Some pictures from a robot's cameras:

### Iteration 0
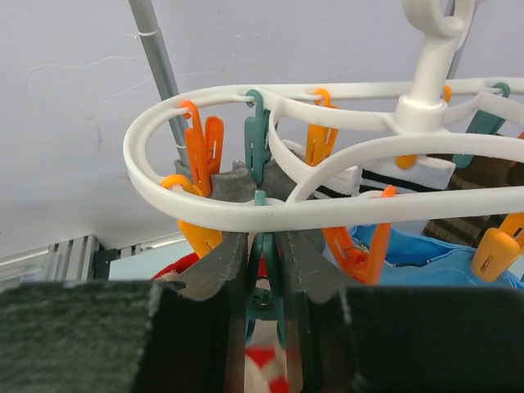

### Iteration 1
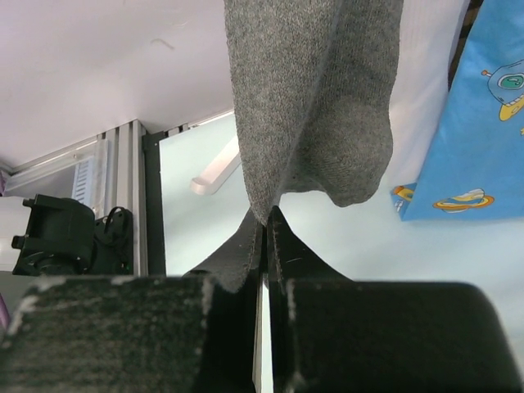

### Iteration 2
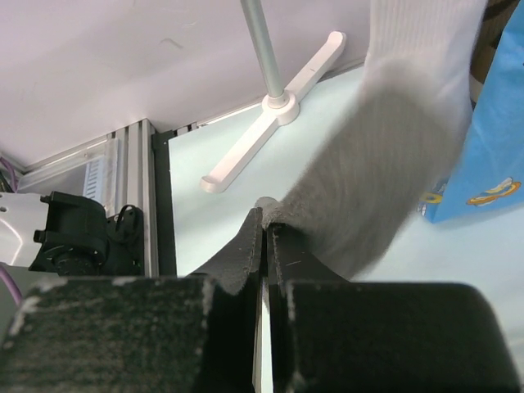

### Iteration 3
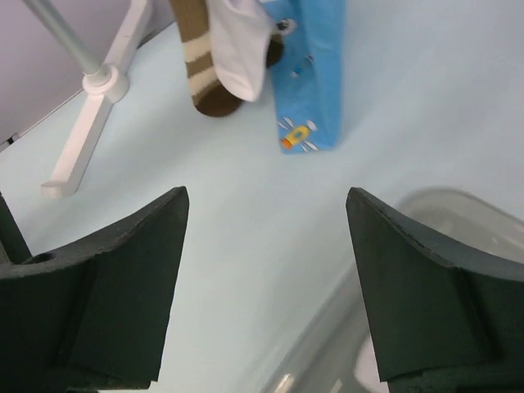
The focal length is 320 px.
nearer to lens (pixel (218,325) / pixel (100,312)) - Pixel (100,312).
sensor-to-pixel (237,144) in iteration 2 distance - 479 millimetres.
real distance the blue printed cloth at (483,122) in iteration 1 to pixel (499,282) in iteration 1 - 189 millimetres.
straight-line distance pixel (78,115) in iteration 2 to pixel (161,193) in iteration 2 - 245 millimetres.
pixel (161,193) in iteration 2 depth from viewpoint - 511 millimetres.
